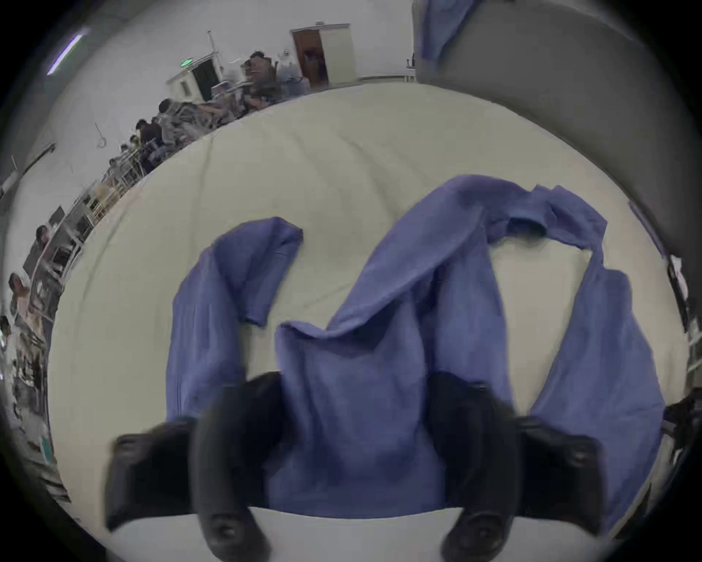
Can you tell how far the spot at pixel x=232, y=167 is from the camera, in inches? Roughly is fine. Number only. 17
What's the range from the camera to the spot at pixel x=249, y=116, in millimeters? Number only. 568
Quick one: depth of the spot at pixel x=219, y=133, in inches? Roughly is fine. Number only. 20
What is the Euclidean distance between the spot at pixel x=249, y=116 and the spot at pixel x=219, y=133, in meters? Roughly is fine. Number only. 0.14
